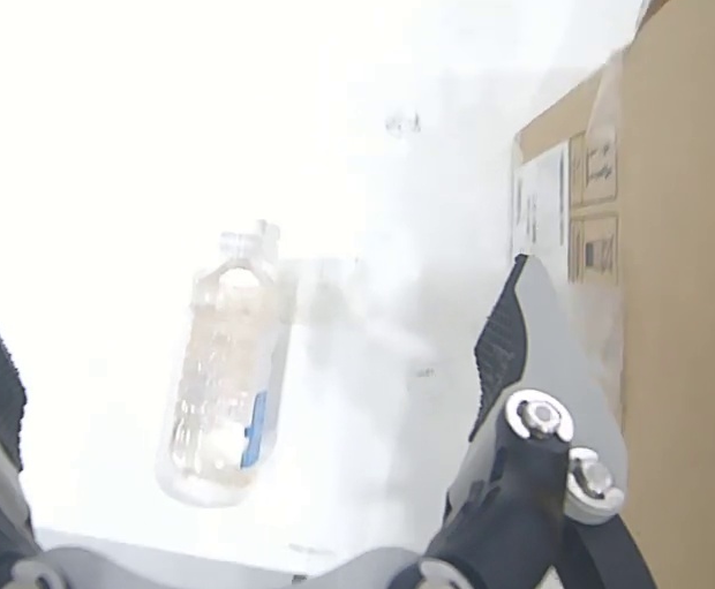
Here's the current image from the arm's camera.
Tell me how far into the scene point column 76, row 76 sits, measured from the camera. In m, please. Reply in plain English.
Estimated at 0.367 m.

Depth to point column 544, row 23, please. In m, please. Reply in plain English.
Roughly 0.373 m.

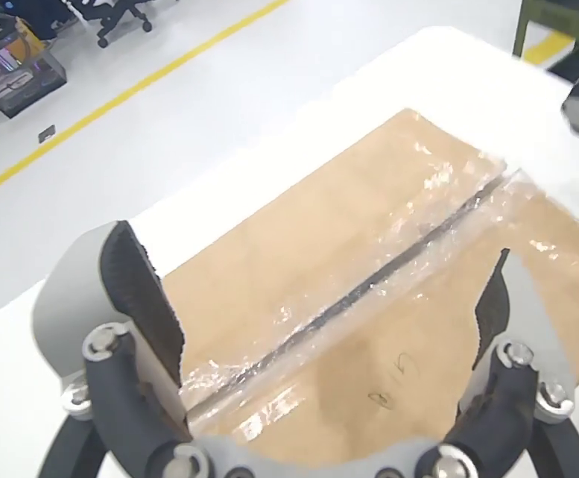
Tell me how far into the scene point column 298, row 133 sits, measured from the camera. In m, please. Reply in plain English.
Estimated at 0.591 m.

Depth to point column 238, row 21, please. In m, please. Reply in plain English.
Roughly 2.124 m.

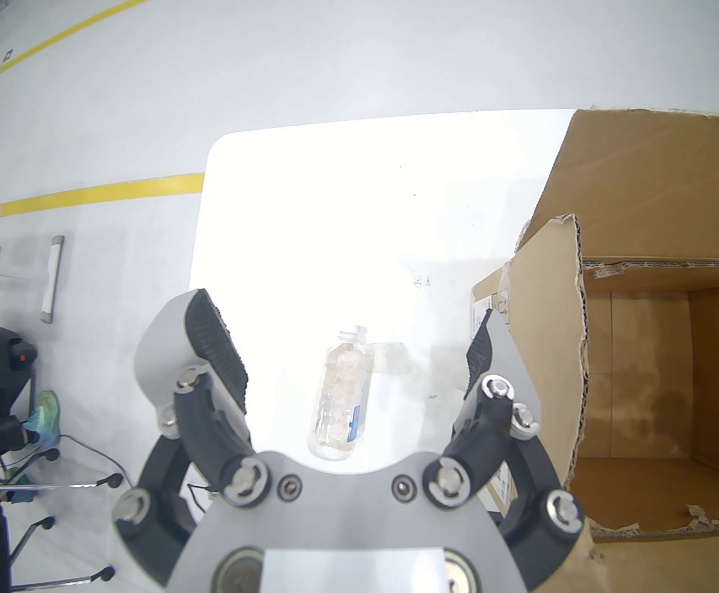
Tell me how far into the scene point column 547, row 50 sits, measured from the camera. In m, please. Reply in plain English.
Estimated at 0.989 m.

Depth to point column 144, row 279, please. In m, please. Reply in plain English.
Roughly 1.238 m.

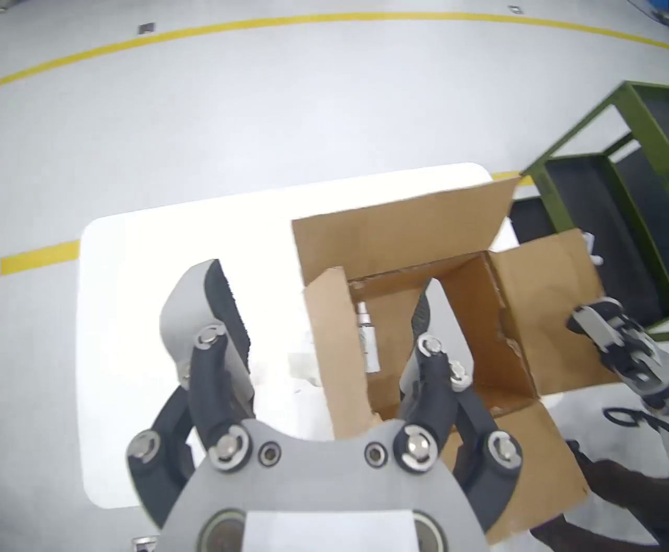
Tell me how far into the scene point column 557, row 384 sits, measured from the camera. In m, please. Reply in plain English.
Estimated at 0.334 m.

Depth to point column 568, row 264, please. In m, please. Reply in plain English.
Roughly 0.348 m.

